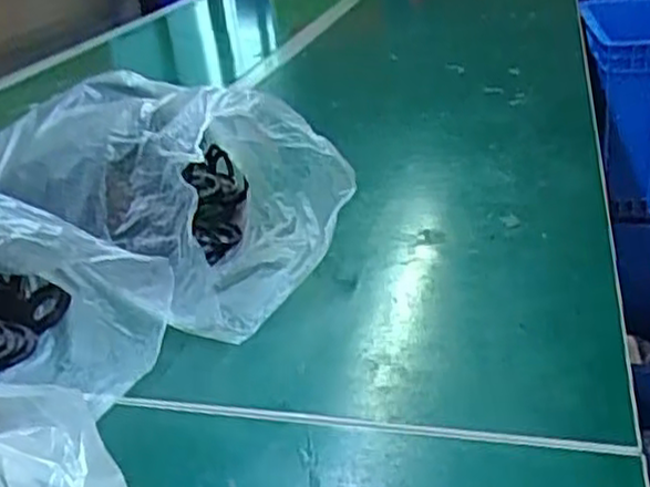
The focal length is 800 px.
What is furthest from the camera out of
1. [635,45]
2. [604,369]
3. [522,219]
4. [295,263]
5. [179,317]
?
[635,45]

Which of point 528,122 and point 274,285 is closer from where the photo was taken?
point 274,285

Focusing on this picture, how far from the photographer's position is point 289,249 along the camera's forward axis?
632 mm

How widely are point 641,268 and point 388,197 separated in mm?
737

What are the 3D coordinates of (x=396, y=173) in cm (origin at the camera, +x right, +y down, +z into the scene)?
(6.8, -6.6, 75.4)

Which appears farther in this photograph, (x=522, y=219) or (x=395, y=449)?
(x=522, y=219)

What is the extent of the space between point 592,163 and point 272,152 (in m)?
0.314

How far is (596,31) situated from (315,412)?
1.023 m

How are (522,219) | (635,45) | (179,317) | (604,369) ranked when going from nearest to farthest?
(604,369) < (179,317) < (522,219) < (635,45)

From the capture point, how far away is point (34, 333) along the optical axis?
1.788 ft

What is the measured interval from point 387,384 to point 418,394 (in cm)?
2.1

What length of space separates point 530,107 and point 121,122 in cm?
54.7

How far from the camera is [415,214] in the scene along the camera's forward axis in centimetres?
67.8

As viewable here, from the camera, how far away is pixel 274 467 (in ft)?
1.380

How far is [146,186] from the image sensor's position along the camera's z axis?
0.535m

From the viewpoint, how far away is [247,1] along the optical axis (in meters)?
2.339

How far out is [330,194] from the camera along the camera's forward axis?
62.3 cm

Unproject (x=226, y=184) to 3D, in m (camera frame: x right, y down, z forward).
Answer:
(-0.087, -0.052, 0.706)

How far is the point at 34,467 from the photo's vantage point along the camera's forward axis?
35.5cm

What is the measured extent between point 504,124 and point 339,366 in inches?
18.46

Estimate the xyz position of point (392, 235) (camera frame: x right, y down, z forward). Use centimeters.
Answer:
(5.5, -0.7, 64.8)

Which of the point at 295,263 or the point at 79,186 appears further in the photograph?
the point at 295,263

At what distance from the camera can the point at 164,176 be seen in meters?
0.529
